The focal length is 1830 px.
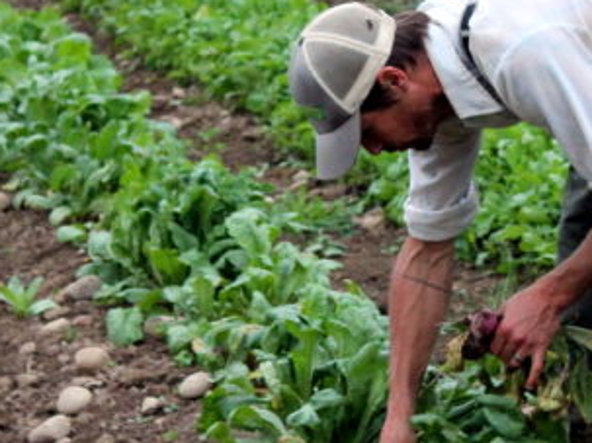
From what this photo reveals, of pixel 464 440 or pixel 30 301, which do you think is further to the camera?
pixel 30 301

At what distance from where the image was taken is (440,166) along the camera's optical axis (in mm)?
3960

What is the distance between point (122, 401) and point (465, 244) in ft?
4.18

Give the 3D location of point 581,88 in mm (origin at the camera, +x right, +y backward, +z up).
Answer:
(532, -3402, 248)

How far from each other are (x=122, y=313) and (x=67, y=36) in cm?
276

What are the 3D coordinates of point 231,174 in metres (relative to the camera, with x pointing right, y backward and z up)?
(-0.23, -6.40, 0.16)

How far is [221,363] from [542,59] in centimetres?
186

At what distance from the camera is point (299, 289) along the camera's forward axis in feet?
16.6

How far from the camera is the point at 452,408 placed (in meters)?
4.03

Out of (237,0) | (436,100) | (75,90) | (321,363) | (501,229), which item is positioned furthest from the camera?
(237,0)

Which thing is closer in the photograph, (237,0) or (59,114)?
(59,114)

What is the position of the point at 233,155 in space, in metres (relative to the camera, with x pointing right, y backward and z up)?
(-0.24, -7.05, 0.26)

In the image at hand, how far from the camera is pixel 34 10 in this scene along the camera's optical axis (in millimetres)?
9742

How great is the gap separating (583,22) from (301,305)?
1.45 m

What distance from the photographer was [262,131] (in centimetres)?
710

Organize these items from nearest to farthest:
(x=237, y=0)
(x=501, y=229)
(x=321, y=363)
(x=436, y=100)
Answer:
(x=436, y=100) < (x=321, y=363) < (x=501, y=229) < (x=237, y=0)

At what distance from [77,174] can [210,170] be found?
2.45ft

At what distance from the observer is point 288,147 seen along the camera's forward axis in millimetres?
6906

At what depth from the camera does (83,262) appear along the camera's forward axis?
20.1 feet

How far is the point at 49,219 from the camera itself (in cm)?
639

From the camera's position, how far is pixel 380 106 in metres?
3.64

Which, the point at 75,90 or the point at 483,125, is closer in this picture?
the point at 483,125

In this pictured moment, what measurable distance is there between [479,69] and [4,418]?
6.85 ft
